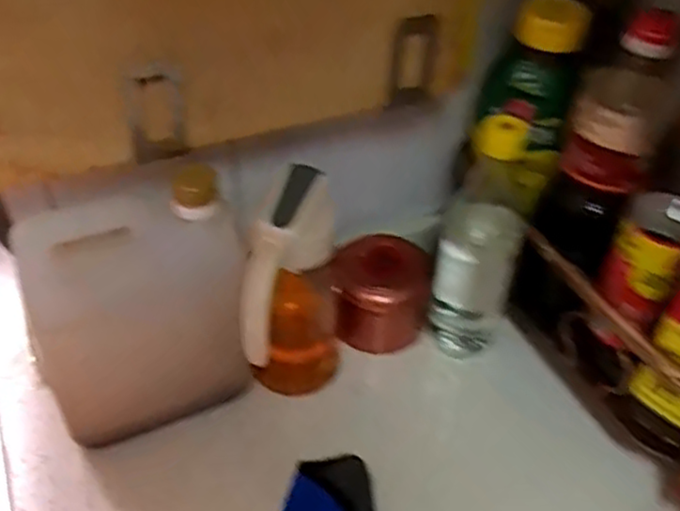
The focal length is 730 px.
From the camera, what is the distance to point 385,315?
2.208 ft

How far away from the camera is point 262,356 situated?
1.883 ft

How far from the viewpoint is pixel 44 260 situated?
1.688 feet

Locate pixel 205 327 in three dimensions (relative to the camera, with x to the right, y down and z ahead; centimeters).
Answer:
(-11.4, 6.1, 61.9)

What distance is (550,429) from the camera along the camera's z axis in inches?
25.59

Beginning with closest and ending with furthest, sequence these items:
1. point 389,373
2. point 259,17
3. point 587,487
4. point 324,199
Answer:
point 259,17 → point 324,199 → point 587,487 → point 389,373

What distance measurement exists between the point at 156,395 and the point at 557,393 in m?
0.361

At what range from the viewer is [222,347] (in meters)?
0.632

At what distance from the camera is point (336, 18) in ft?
1.755

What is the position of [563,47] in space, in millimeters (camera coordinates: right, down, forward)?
(179, -167, 586)

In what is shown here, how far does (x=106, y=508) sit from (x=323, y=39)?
419 millimetres

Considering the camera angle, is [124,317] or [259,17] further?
[124,317]

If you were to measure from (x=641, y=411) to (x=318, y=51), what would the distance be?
383 mm

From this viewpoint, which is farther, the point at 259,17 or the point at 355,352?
the point at 355,352

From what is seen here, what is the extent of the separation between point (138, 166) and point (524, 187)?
0.351 m

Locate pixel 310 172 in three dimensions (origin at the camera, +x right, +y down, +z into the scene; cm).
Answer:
(-2.3, -6.4, 55.9)

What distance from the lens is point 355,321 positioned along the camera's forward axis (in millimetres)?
664

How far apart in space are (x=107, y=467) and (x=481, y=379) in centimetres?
34.4

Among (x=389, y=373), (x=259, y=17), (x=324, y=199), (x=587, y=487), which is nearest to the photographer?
(x=259, y=17)

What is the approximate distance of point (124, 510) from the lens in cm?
61.0

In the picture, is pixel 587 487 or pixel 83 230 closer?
pixel 83 230

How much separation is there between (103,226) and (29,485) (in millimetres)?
244

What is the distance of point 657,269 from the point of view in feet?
1.787
